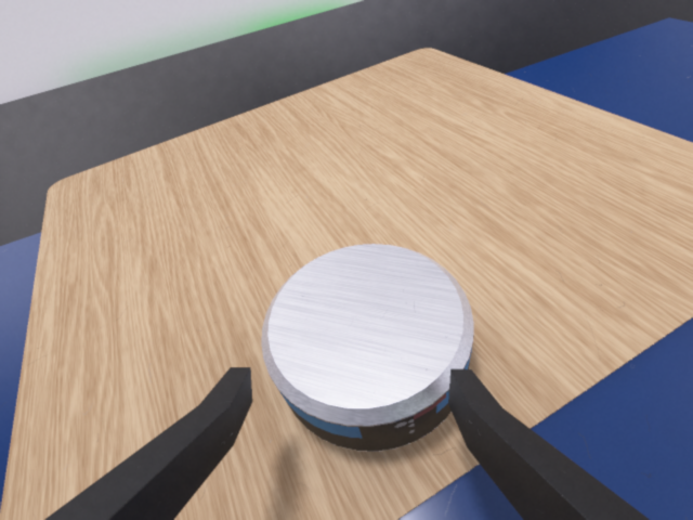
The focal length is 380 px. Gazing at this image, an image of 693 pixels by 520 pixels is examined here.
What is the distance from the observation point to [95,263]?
25.3cm

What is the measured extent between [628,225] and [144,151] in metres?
0.39

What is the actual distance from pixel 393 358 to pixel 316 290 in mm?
45

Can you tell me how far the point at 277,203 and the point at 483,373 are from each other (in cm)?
17.6

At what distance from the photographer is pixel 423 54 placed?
419mm

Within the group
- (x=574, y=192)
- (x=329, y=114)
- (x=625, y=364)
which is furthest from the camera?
(x=329, y=114)

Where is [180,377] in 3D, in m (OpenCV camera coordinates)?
(-0.081, 0.057, 0.182)

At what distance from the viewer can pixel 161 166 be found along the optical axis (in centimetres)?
33.3

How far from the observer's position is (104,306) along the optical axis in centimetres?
22.4

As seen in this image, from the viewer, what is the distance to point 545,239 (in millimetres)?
207

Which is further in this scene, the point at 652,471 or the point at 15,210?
the point at 15,210

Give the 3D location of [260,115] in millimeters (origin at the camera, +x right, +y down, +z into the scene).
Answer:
(-86, -144, 375)

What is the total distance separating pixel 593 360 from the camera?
0.16m

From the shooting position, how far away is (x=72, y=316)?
22.2 centimetres

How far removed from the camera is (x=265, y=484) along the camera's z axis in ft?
0.47

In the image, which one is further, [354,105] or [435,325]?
[354,105]

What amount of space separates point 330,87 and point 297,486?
0.37 meters
